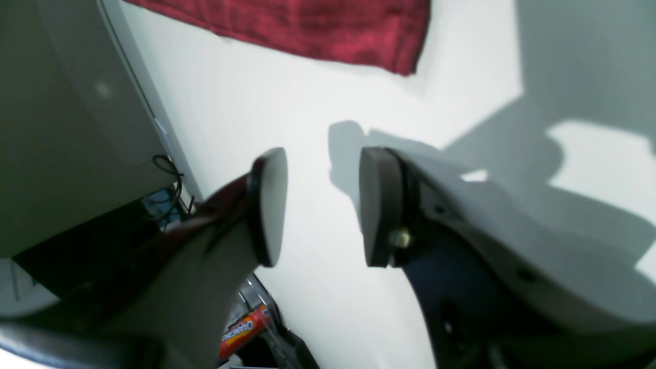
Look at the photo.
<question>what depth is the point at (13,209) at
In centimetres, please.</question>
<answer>Around 55.2 centimetres.</answer>
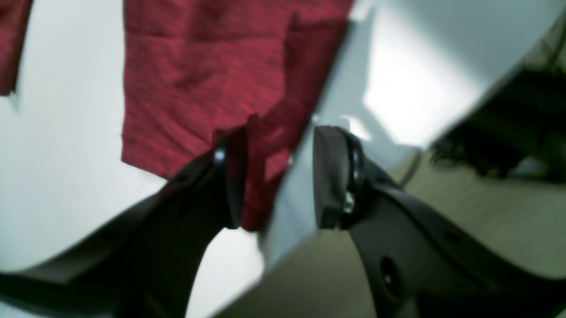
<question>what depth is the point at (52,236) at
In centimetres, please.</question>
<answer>Around 26.2 centimetres.</answer>
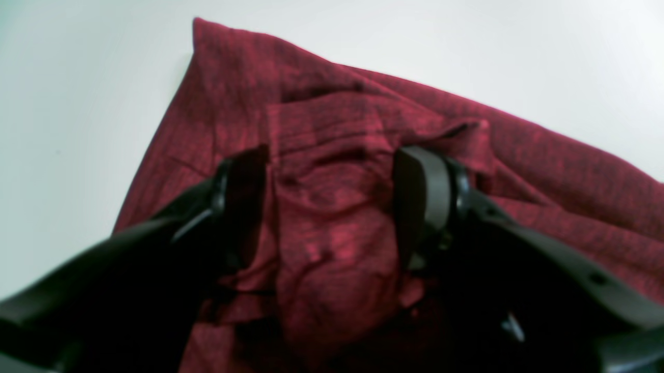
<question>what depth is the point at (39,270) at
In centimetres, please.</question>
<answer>Around 14.0 centimetres.</answer>
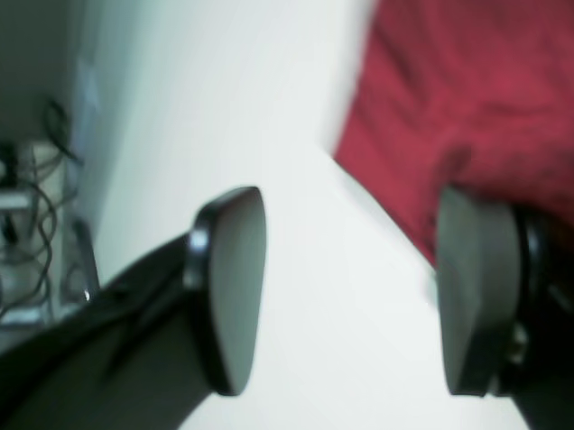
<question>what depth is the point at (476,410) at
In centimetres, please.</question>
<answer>Around 15.8 centimetres.</answer>
